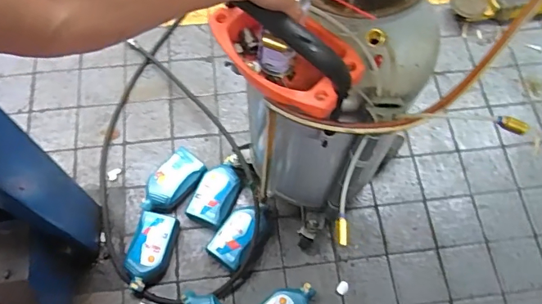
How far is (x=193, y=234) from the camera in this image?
1.40 metres

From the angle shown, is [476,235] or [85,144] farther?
[85,144]

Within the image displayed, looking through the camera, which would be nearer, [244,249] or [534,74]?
[244,249]

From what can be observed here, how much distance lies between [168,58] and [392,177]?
34.43 inches

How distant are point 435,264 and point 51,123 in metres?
1.26

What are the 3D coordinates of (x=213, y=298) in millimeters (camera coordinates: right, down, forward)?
(-156, 396, 1257)

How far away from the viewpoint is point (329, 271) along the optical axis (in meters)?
1.32

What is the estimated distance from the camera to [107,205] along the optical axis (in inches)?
56.24

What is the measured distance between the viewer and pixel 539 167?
134.4cm

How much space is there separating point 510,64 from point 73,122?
142.9 cm

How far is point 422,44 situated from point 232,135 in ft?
2.64

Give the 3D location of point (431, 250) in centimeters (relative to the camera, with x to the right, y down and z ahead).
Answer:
(45.6, 27.9, 132.0)

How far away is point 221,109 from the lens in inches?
62.55

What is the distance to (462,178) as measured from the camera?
4.559 ft

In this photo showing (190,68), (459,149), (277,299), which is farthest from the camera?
(190,68)

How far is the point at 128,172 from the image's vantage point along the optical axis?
1.48 metres

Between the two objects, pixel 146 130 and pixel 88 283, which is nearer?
pixel 88 283

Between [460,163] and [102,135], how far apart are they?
113.3cm

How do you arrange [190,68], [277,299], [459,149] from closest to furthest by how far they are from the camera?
[277,299]
[459,149]
[190,68]

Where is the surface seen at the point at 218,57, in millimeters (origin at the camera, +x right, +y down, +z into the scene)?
(-187, -335, 1652)

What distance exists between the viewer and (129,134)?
1.52 m

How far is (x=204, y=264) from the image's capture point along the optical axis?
1.37m

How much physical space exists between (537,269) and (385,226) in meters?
0.41
